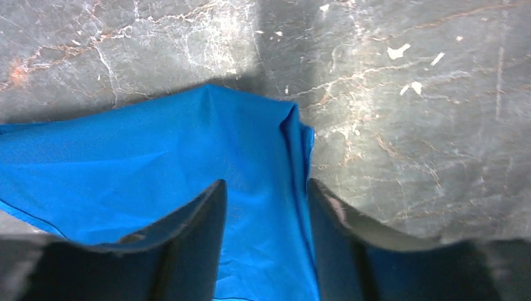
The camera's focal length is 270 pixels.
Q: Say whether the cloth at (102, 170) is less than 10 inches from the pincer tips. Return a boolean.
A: True
